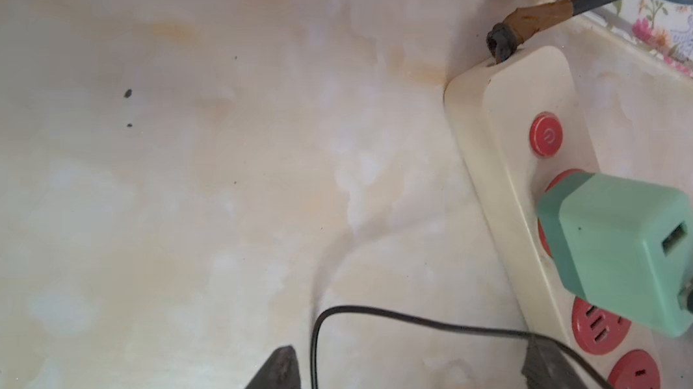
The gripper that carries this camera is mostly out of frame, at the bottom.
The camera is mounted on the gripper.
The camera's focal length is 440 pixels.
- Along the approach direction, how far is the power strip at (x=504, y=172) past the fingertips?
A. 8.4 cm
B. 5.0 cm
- A
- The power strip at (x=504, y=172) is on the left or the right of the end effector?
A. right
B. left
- A
